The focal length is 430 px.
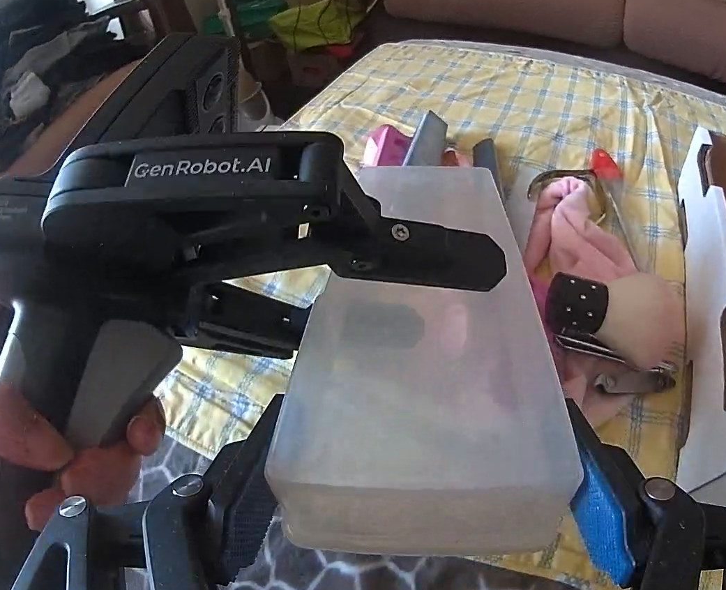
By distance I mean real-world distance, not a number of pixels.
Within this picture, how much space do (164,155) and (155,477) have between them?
20.0 centimetres

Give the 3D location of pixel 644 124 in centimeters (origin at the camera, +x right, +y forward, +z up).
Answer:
(26.6, 32.6, 16.7)

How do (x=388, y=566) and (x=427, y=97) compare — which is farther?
(x=427, y=97)

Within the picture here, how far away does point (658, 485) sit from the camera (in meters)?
0.065

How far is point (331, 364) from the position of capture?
116mm

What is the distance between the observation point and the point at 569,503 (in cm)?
8.4

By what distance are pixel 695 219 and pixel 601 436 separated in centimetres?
15.8

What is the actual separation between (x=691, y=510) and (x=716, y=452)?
10.3 cm

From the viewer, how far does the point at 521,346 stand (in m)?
0.116

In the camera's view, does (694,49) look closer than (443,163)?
No

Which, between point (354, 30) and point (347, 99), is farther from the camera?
point (354, 30)

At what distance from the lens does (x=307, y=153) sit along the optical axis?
0.086m

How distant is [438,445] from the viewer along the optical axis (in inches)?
3.61

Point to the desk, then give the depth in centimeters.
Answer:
(572, 104), 36.5 centimeters

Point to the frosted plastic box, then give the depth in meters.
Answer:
(425,355), 0.115 meters

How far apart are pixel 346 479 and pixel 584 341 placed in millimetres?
154

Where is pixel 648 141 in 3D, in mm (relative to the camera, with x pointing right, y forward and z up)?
(259, 314, 144)

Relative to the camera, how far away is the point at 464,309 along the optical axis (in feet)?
0.428

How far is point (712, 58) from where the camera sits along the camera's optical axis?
0.599m
